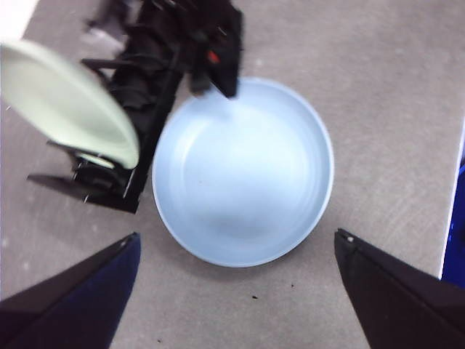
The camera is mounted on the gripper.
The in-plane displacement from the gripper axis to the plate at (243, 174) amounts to 0.6 centimetres to the right and 5.8 centimetres down.
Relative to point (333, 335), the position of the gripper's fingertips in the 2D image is higher.
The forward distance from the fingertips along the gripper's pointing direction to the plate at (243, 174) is 23.3 centimetres.
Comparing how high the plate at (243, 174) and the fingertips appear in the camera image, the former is higher.
